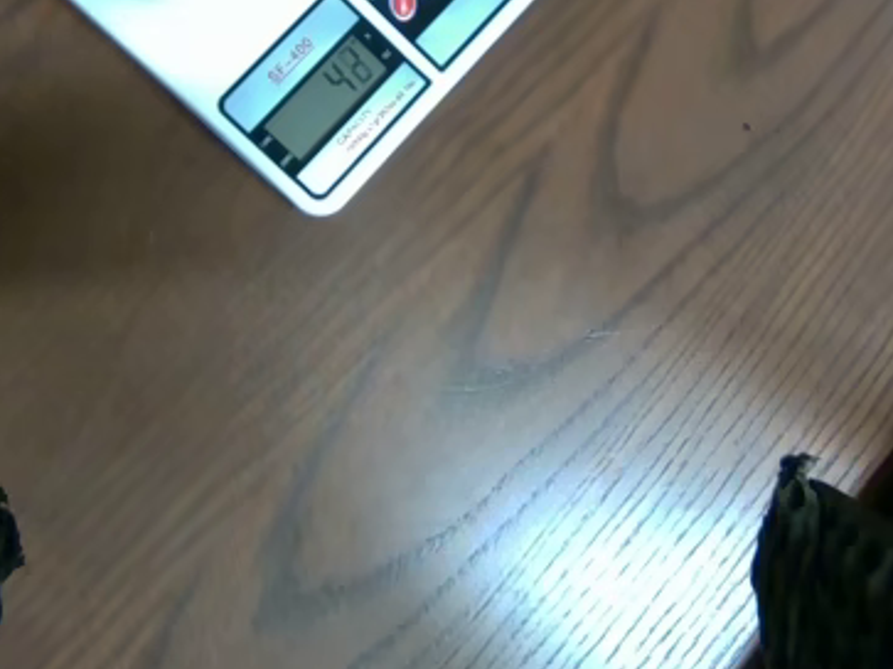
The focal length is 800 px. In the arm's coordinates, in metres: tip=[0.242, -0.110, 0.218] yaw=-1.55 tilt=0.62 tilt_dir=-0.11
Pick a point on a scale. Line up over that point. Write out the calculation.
Scale: at (313, 15)
Spot straight below the gripper: (332, 417)
Gap right in the image ≈ -0.012 m
Gap up in the image ≈ 0.156 m
Image right, in the arm's axes = (cos(yaw), sin(yaw)) = (cos(-1.55), sin(-1.55)) = (0.021, -1.000)
Image up, in the arm's axes = (-sin(yaw), cos(yaw)) = (1.000, 0.021)
Move = gap right × image right + gap up × image up = -0.012 × (0.021, -1.000) + 0.156 × (1.000, 0.021) = (0.156, 0.015) m
Target = tip + move = (0.242, -0.110) + (0.156, 0.015) = (0.398, -0.095) m
Length of the move = √(0.156² + 0.015²) = 0.157 m
Lined up already (within 0.02 m)? 0.157 ≥ 0.02, so no
